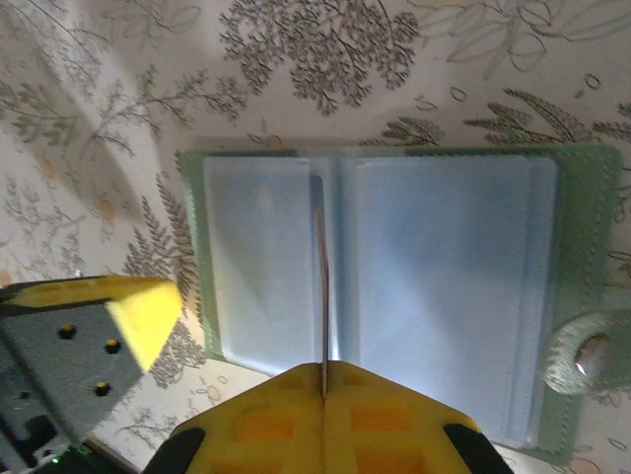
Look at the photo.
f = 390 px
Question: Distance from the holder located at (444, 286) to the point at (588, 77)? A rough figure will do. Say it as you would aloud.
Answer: seven centimetres

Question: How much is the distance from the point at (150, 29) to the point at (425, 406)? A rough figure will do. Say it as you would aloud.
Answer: nineteen centimetres

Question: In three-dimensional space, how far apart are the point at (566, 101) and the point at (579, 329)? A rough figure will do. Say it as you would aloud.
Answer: six centimetres

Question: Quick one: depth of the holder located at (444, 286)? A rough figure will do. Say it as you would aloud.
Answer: twelve centimetres

